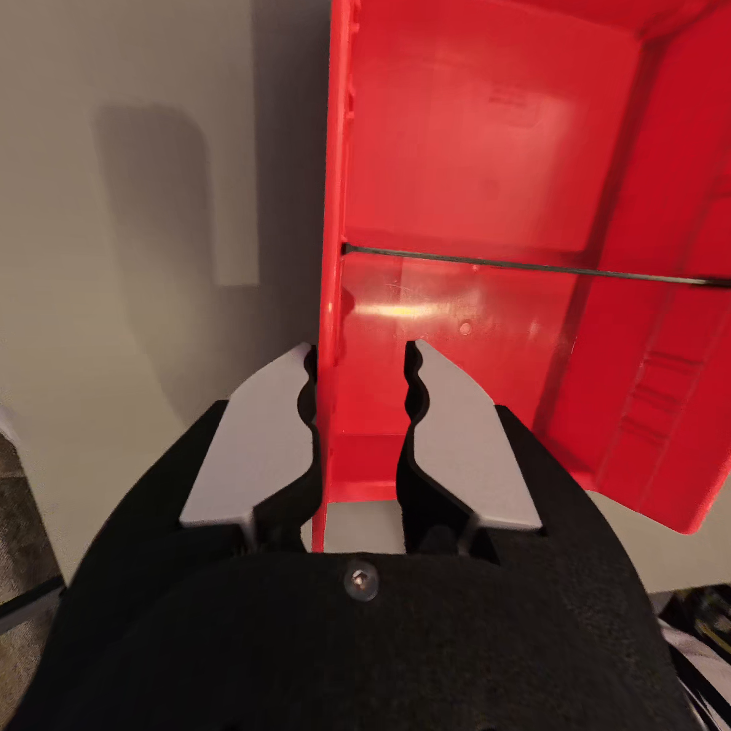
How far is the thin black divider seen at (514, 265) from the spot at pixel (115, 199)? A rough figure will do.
22 cm
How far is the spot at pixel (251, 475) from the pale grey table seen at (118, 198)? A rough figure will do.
18 cm
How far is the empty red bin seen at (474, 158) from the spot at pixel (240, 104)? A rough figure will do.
14 cm
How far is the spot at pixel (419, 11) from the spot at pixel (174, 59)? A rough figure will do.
13 cm
